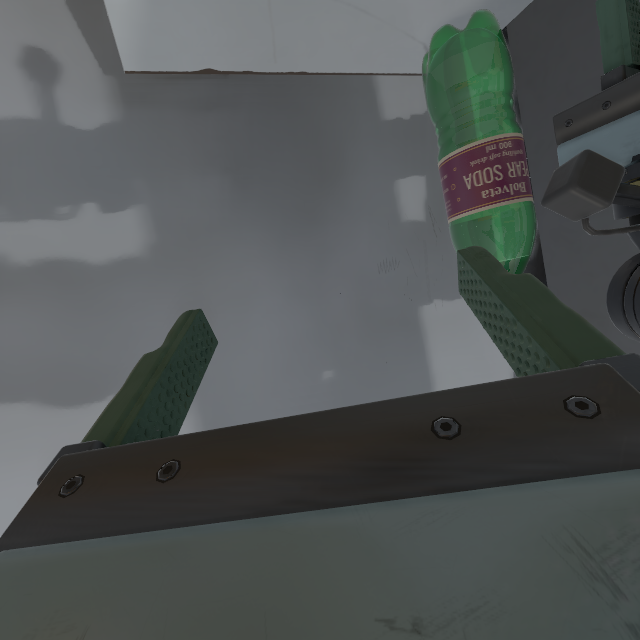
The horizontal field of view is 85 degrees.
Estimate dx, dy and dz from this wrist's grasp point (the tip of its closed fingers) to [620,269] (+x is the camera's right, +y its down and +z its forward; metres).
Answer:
(0.202, -0.026, 0.085)

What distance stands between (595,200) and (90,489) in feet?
0.741

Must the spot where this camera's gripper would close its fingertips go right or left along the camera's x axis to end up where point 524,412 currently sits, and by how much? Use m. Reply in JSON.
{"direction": "right", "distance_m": 0.030}

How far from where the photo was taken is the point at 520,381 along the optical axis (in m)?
0.061

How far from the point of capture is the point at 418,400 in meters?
0.063

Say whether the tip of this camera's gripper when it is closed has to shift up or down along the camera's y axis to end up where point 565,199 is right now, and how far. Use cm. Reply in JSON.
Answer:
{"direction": "up", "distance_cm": 5.3}

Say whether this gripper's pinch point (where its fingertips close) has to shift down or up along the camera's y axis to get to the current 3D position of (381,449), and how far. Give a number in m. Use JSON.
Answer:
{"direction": "down", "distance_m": 0.030}

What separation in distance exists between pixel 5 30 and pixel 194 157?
230 millimetres

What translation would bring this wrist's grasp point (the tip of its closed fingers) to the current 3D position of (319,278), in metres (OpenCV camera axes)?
(-0.004, -0.060, 0.421)

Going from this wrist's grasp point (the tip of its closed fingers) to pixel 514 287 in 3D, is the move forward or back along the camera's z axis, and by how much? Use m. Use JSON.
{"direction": "back", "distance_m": 0.047}

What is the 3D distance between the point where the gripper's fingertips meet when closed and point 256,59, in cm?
28.4

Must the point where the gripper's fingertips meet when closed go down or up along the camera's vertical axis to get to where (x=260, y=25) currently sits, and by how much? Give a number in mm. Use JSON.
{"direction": "up", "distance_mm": 225}

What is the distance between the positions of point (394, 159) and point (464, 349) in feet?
1.319

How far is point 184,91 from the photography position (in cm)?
48.5

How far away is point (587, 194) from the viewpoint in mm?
170

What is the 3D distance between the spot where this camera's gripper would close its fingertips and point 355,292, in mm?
457

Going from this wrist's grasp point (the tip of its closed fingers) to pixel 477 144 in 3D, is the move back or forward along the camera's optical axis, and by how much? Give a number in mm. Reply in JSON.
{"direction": "forward", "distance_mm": 164}

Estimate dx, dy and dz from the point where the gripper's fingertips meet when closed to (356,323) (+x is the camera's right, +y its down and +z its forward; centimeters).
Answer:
(6.0, 1.5, 45.1)

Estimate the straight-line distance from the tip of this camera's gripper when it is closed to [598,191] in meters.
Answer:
0.144

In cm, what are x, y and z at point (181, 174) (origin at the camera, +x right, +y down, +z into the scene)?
(-19.2, -20.2, 48.1)
